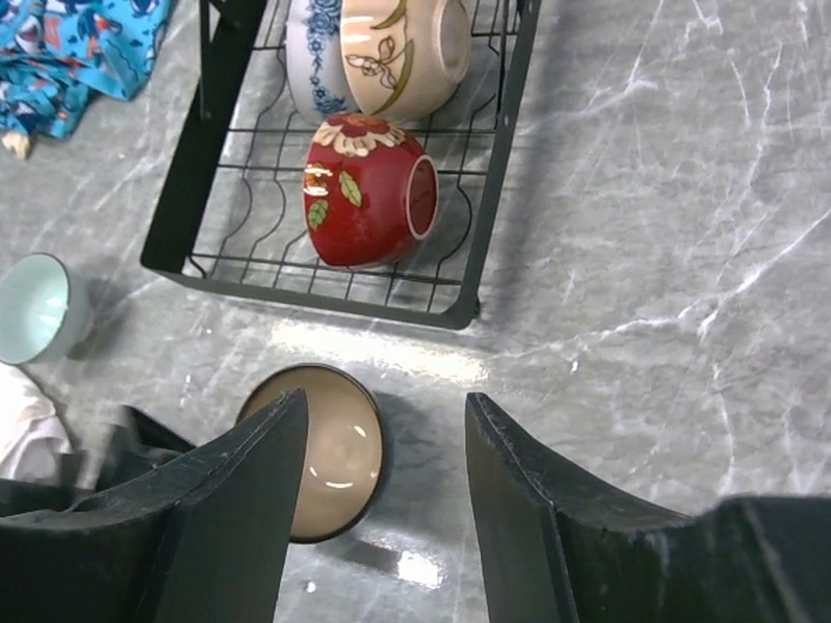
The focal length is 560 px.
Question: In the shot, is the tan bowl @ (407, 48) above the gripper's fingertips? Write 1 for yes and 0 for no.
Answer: 1

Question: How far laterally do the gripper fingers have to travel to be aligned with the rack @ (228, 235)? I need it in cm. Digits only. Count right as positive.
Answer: -16.7

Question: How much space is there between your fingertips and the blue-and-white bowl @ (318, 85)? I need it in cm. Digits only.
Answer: 35.1

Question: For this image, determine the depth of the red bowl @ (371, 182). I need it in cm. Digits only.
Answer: 36.0

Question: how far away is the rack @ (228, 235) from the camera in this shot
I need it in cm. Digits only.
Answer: 53.6

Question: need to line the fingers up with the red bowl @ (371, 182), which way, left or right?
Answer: left

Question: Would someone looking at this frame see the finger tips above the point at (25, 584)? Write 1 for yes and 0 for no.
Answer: 1

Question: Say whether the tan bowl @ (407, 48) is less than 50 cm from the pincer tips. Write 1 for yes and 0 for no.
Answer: 1

